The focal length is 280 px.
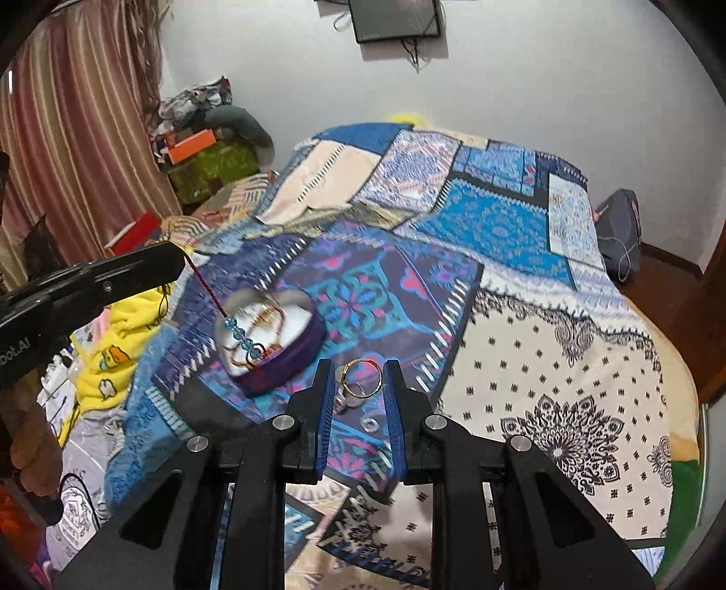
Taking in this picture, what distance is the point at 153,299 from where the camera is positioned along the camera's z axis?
0.47 metres

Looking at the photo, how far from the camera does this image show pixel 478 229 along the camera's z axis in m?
0.44

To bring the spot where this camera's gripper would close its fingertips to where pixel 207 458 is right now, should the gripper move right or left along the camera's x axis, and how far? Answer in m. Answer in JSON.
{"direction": "left", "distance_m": 0.041}

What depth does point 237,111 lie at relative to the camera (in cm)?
126.3

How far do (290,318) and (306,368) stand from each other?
46mm

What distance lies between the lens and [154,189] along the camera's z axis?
54.91 inches

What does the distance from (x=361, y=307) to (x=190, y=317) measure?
209mm

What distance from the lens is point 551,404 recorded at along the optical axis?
17.3 cm

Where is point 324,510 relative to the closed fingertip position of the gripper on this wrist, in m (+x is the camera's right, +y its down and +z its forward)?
(-0.022, 0.107, 0.022)

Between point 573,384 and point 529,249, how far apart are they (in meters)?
0.28

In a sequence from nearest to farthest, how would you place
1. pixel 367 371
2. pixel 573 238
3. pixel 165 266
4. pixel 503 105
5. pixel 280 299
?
pixel 165 266 < pixel 367 371 < pixel 280 299 < pixel 573 238 < pixel 503 105

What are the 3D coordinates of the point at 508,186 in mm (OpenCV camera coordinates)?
(334, -245, 503)

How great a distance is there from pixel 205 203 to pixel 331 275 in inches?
43.31

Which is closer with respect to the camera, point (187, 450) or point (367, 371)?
point (187, 450)

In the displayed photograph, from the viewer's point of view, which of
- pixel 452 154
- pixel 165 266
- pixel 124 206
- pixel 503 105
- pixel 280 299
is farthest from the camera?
pixel 124 206

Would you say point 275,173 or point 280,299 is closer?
point 280,299

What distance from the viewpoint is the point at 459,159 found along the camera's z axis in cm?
55.3

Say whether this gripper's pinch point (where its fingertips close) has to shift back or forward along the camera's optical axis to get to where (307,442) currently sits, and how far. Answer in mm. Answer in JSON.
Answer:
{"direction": "back", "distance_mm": 57}

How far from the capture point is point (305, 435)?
7.5 cm

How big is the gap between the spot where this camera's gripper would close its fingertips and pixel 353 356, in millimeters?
107

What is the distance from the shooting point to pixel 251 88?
50.16 inches

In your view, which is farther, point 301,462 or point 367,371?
point 367,371

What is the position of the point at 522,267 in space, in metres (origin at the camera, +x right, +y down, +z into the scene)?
(0.237, -0.047, 0.341)

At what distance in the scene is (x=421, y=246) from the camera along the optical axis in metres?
0.32

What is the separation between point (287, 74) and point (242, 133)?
0.46 metres

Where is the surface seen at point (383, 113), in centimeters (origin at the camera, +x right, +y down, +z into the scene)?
(14.8, -95.2, 119.6)

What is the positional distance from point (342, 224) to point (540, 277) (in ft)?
0.90
